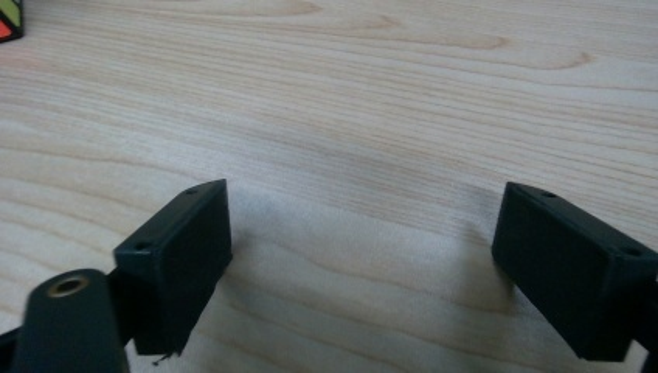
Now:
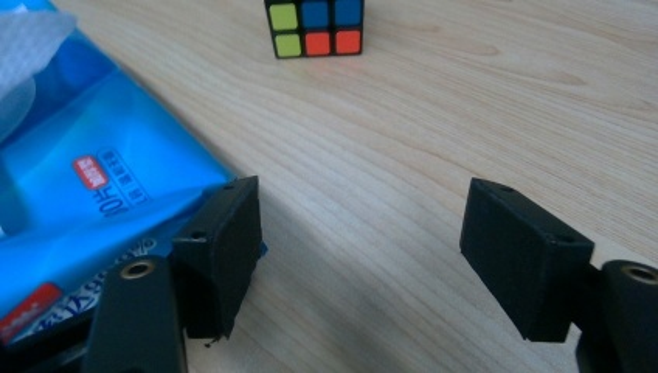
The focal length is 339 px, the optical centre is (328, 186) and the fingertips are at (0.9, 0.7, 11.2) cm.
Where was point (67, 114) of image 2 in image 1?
out of view
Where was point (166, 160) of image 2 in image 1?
out of view
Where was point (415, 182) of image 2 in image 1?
[89, 214]
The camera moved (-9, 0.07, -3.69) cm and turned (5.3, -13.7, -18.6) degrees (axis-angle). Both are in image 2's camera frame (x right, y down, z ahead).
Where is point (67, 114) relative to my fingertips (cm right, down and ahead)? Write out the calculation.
In image 1: out of view, so can't triangulate
Depth ~ 16.2 cm
Right of the camera = (x - centre x) * depth / focal length = (67 - 328) * 16.2 / 339 = -12.5 cm
Down from the camera = (y - centre y) * depth / focal length = (114 - 186) * 16.2 / 339 = -3.4 cm
From the fingertips = (right, down, depth) - fingertips = (-12.5, -3.4, 16.2) - (0.9, 0.7, 11.2) = (-13.4, -4.1, 5.0) cm
If I closed now, would that point be between the fingertips? no
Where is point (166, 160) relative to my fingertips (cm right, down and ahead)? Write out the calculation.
In image 1: out of view, so can't triangulate
Depth ~ 14.6 cm
Right of the camera = (x - centre x) * depth / focal length = (166 - 328) * 14.6 / 339 = -7.0 cm
Down from the camera = (y - centre y) * depth / focal length = (160 - 186) * 14.6 / 339 = -1.1 cm
From the fingertips = (right, down, depth) - fingertips = (-7.0, -1.1, 14.6) - (0.9, 0.7, 11.2) = (-7.9, -1.8, 3.4) cm
If I closed now, would that point be between the fingertips? no
